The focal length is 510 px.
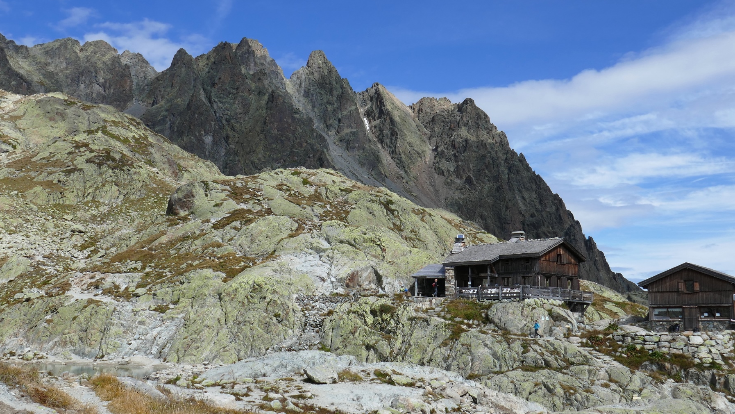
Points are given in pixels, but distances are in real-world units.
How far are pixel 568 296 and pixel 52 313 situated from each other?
207 feet

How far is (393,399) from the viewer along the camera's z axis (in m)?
38.2

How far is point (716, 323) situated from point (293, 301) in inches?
1858

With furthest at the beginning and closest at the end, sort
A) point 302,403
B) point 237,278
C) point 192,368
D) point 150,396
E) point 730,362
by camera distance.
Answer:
point 237,278
point 192,368
point 730,362
point 302,403
point 150,396

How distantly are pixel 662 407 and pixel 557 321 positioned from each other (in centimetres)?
1852

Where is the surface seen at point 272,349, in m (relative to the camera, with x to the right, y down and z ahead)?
(-10.52, 15.96, 57.51)

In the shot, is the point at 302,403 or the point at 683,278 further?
the point at 683,278

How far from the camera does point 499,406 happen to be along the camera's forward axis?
39.3 m

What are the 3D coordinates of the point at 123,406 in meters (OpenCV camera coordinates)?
(-9.02, 7.44, 19.47)

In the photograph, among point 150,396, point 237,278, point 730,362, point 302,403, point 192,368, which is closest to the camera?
point 150,396

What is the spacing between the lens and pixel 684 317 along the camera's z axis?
175 feet

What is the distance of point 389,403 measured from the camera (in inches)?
1479

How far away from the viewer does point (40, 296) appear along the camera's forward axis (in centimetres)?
6889

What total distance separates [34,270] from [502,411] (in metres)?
76.0

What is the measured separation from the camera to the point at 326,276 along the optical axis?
2828 inches

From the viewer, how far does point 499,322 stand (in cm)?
5214

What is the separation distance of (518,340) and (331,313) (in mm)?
21894

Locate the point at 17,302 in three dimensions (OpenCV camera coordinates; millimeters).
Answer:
(-46270, 12786, 69813)

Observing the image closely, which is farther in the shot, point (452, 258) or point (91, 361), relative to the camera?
point (452, 258)

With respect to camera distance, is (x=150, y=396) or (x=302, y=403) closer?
(x=150, y=396)

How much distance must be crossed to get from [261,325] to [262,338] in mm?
1743

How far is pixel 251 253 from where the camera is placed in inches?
3134

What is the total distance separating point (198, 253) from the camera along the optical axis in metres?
80.7
